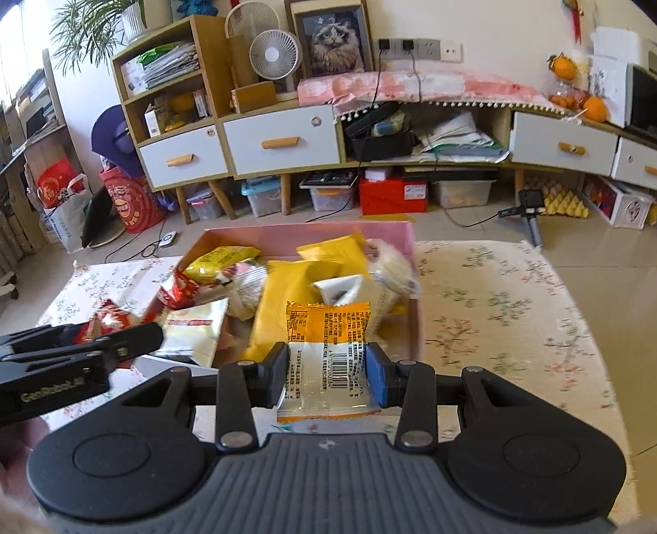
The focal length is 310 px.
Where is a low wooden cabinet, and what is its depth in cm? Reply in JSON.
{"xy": [283, 140], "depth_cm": 89.7}
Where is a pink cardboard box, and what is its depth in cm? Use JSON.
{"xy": [312, 230], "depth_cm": 34.5}
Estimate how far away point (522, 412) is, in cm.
5.8
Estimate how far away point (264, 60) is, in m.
0.82
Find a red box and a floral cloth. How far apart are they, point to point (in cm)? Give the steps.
Red box: pixel (392, 195), depth ~ 98.5 cm
Floral cloth: pixel (505, 312), depth ~ 26.0 cm
Difference across the image ~ 31.8 cm
Depth difference = 98.5 - 26.0 = 72.5 cm
Distance = sqrt(difference across the image**2 + depth difference**2) = sqrt(31.8**2 + 72.5**2) = 79.2 cm
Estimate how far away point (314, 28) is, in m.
0.82
